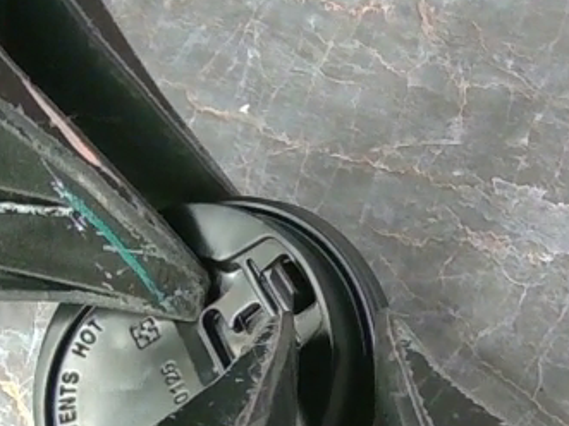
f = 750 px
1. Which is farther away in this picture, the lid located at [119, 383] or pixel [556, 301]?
pixel [556, 301]
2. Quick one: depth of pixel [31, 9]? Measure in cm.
18.3
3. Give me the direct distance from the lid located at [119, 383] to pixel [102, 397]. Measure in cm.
0.5
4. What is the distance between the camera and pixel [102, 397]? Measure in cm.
17.6
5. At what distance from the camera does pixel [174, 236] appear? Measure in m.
0.170
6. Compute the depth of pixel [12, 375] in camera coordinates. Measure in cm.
34.3
